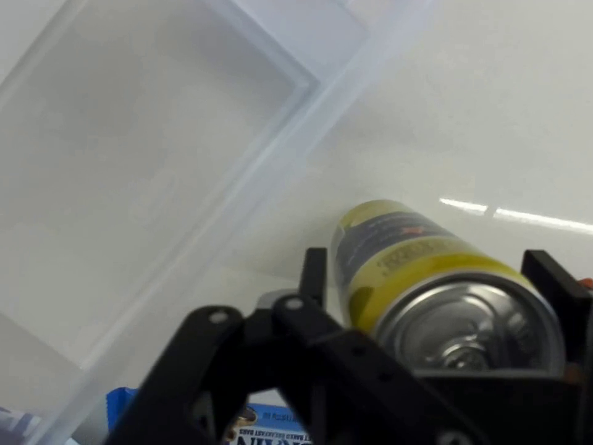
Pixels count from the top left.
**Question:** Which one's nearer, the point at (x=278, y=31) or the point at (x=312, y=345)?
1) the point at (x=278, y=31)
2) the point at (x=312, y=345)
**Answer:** 2

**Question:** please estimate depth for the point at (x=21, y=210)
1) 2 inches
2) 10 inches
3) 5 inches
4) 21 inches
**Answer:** 2

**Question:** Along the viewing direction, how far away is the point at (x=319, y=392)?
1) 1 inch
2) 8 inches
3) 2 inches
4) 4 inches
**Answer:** 4

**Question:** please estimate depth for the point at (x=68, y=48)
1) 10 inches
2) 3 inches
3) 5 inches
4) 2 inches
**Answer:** 1

